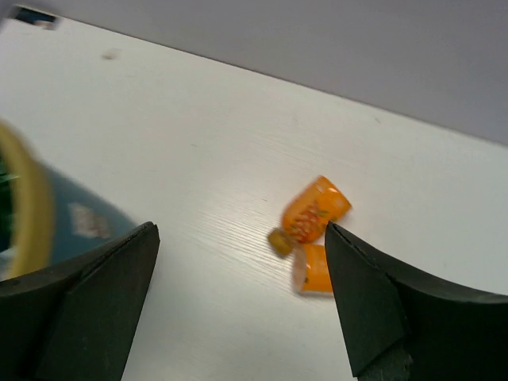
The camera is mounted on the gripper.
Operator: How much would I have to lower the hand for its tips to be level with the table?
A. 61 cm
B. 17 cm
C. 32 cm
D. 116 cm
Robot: C
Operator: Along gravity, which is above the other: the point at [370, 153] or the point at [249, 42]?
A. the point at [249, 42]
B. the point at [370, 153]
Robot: A
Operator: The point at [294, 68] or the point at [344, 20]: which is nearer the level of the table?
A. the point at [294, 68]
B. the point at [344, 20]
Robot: A
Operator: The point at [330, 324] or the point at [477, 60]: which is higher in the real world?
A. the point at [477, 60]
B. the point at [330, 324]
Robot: A
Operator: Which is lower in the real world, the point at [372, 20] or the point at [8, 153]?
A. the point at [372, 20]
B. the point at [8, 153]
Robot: A
